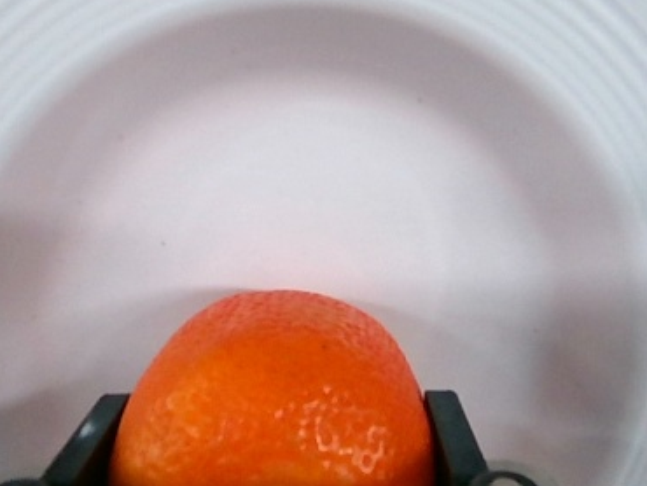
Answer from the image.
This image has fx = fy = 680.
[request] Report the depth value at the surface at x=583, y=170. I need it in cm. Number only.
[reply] 15.9
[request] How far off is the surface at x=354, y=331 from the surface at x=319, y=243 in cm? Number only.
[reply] 3.7
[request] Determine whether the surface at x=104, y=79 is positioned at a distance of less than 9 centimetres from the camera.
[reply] Nope.
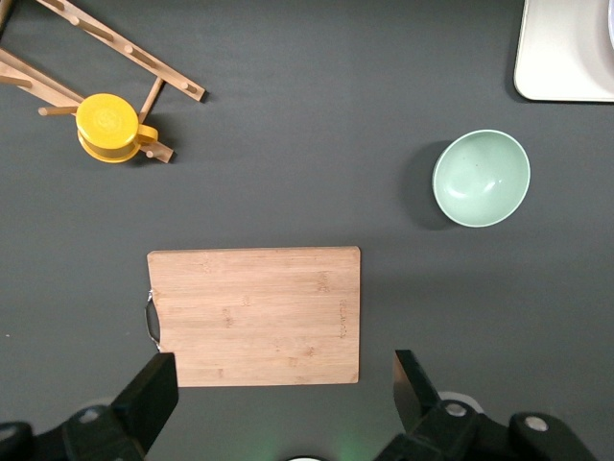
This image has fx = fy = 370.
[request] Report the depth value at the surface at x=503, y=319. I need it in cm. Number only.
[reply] 62.0
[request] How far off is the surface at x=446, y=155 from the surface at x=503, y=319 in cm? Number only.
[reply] 30.0
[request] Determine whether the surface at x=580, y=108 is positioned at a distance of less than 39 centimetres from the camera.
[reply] Nope.
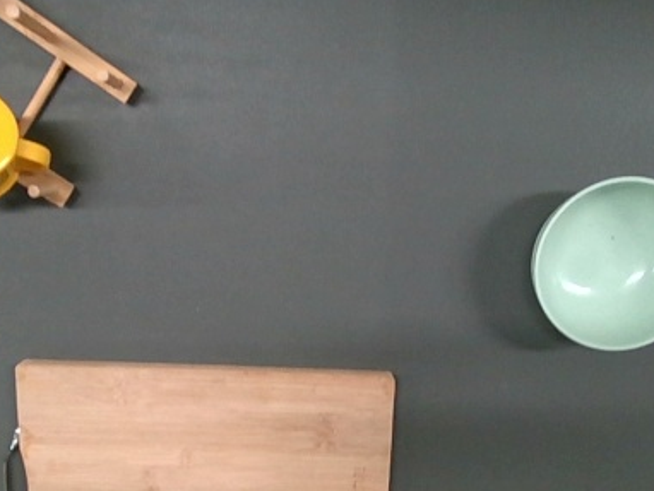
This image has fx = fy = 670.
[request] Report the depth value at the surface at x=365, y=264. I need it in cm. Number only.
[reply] 57.0
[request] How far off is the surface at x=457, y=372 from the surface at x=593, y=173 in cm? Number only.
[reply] 20.0
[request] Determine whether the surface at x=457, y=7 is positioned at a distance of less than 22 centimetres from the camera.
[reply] Nope.
